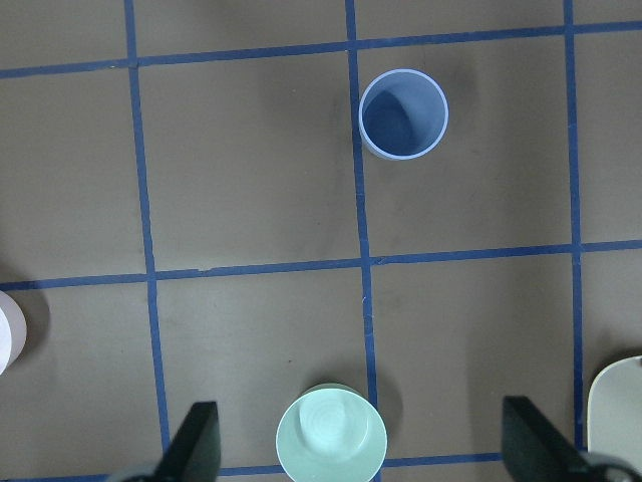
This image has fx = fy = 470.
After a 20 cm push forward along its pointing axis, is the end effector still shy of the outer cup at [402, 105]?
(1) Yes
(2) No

1

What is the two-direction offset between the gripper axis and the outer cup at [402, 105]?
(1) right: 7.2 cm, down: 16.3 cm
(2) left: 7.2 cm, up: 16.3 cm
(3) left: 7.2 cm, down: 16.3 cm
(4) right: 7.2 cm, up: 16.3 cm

4

